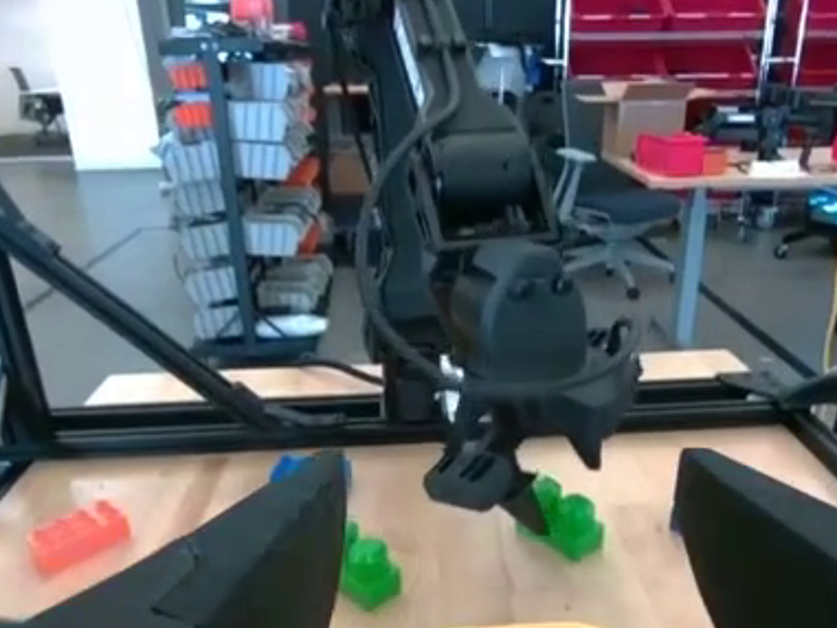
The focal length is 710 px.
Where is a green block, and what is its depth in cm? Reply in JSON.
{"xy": [574, 536], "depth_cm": 51.0}
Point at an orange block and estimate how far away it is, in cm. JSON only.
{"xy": [75, 536], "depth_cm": 51.7}
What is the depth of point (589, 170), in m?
3.448
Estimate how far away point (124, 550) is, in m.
0.532
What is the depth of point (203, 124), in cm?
249.5
